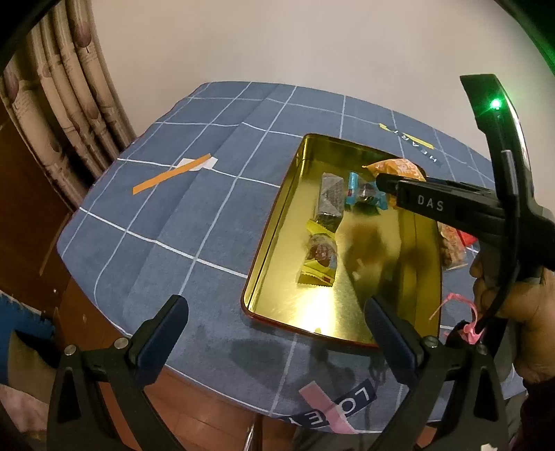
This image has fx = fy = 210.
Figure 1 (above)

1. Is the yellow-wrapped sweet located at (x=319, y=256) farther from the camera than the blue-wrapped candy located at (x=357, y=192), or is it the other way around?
the blue-wrapped candy
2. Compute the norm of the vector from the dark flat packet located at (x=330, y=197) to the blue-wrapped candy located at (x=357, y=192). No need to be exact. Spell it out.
five centimetres
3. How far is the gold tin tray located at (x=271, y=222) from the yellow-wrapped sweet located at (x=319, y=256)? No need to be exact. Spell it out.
six centimetres
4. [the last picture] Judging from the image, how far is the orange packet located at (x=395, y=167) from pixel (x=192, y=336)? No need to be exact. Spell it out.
twenty-six centimetres
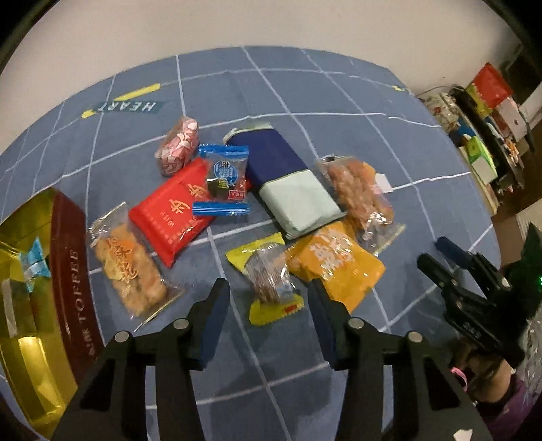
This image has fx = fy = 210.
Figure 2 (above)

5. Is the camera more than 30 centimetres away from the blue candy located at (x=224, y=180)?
no
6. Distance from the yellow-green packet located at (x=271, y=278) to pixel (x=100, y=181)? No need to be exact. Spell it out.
twenty centimetres
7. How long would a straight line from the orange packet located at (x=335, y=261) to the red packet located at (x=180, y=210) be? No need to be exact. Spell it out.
twelve centimetres
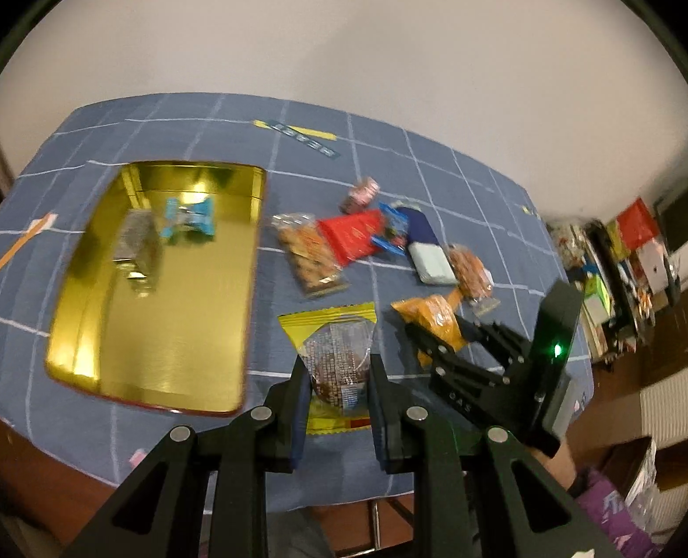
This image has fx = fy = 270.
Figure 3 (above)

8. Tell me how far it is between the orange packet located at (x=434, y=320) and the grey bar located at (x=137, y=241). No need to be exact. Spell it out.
twenty-eight centimetres
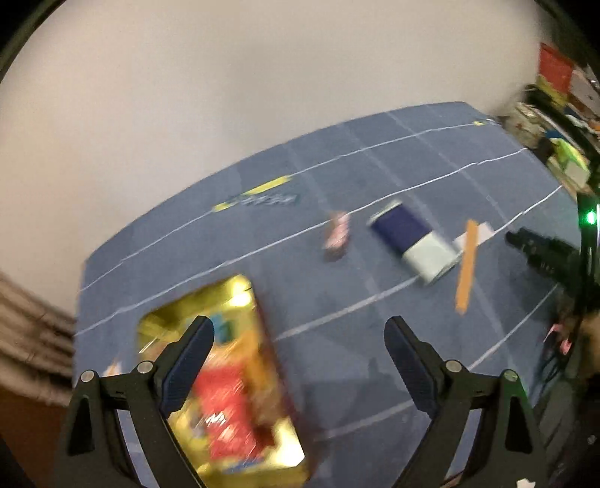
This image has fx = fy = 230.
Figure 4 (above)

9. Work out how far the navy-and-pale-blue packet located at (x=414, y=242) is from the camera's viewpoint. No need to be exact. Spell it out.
twenty-five centimetres
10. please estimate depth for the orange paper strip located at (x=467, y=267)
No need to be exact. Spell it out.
twenty-three centimetres
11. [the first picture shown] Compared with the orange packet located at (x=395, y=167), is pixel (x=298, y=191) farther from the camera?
yes
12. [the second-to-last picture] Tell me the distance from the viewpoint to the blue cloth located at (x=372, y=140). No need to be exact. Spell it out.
forty-four centimetres
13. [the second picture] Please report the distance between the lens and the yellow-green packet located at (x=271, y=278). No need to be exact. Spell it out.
fourteen centimetres
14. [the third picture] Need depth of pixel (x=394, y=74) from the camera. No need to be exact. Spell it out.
forty centimetres
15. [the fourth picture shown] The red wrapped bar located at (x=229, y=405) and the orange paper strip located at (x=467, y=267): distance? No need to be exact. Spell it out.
thirty-one centimetres
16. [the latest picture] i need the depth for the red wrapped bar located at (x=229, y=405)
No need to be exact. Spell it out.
nineteen centimetres
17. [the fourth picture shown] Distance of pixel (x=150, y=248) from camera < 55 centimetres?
yes
